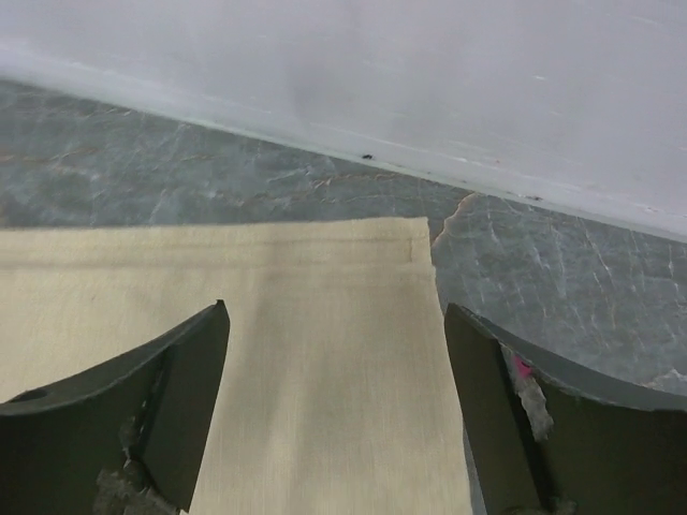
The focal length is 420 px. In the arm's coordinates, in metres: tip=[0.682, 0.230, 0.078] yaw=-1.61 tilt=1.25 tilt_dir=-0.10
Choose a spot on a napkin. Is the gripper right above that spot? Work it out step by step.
Napkin: at (301, 322)
Where the gripper would land: (317, 342)
Gap right in the image ~ -0.008 m
Gap up in the image ~ 0.009 m
Image right, in the arm's axes = (cos(yaw), sin(yaw)) = (cos(-1.61), sin(-1.61)) = (-0.039, -0.999)
Image up, in the arm's axes = (-sin(yaw), cos(yaw)) = (0.999, -0.039)
Move = gap right * image right + gap up * image up = -0.008 * (-0.039, -0.999) + 0.009 * (0.999, -0.039) = (0.009, 0.008) m
New position = tip + move = (0.682, 0.230) + (0.009, 0.008) = (0.691, 0.238) m
Length of the move = sqrt(0.009**2 + 0.008**2) = 0.012 m
Lined up (within 0.02 m)? 0.012 < 0.02, so yes
